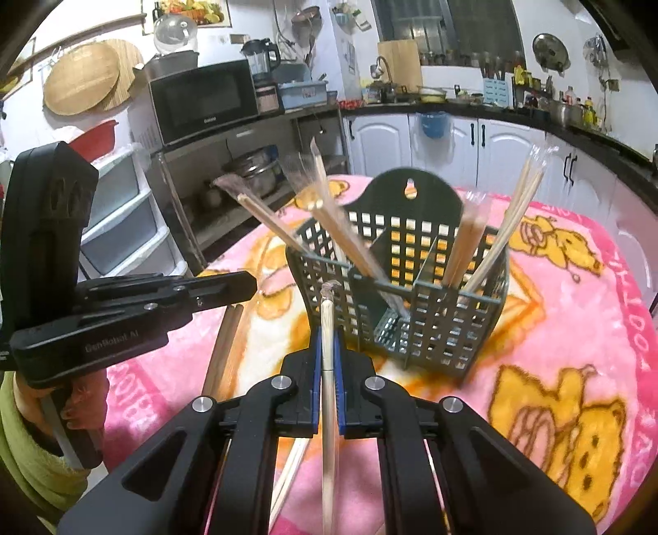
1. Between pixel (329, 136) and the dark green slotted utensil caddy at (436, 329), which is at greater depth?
Pixel (329, 136).
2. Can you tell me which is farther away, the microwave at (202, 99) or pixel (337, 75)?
Pixel (337, 75).
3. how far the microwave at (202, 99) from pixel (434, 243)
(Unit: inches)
About 35.7 inches.
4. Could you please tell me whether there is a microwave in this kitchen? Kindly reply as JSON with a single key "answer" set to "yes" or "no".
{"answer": "yes"}
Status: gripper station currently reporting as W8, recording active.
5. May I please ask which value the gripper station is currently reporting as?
The gripper station is reporting as W8.
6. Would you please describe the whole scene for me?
A black gripper holds a slender, light-coloured stick in front of a table covered with a pink cloth patterned with yellow cartoon animals. A dark green slotted basket on the table holds several bundles of sticks in clear wrapping. Behind it is a kitchen with white cupboards, a dark countertop, a microwave and a set of plastic drawers.
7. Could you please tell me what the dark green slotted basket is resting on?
The basket is on the table covered with a pink patterned cloth.
